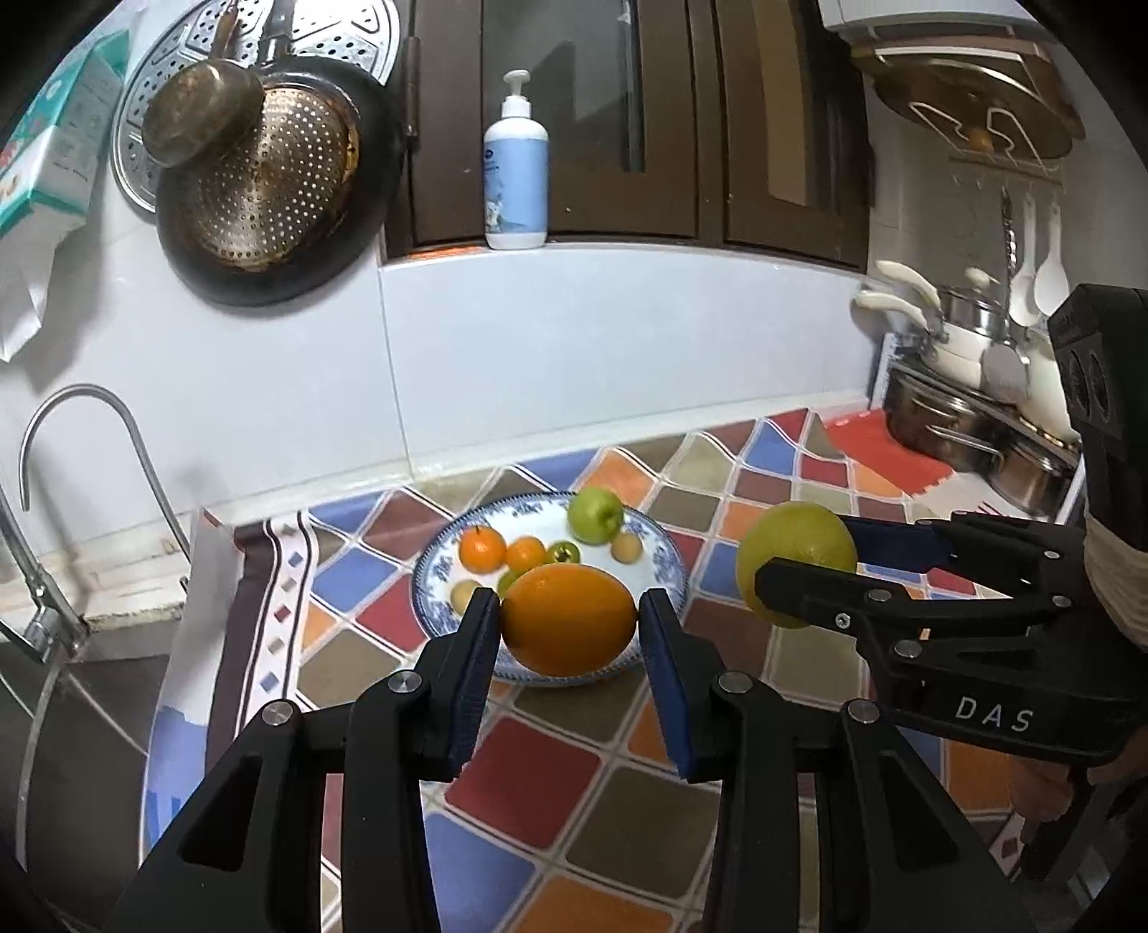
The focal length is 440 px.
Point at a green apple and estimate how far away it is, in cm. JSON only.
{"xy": [595, 513], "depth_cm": 36.7}
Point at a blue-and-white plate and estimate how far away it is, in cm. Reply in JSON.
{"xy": [536, 513], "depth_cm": 42.0}
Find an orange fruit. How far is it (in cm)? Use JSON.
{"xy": [567, 616], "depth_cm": 10.7}
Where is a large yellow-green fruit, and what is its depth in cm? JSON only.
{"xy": [807, 532], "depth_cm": 13.9}
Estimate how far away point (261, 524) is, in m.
0.353
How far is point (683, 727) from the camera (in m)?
0.068
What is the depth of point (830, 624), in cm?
10.9
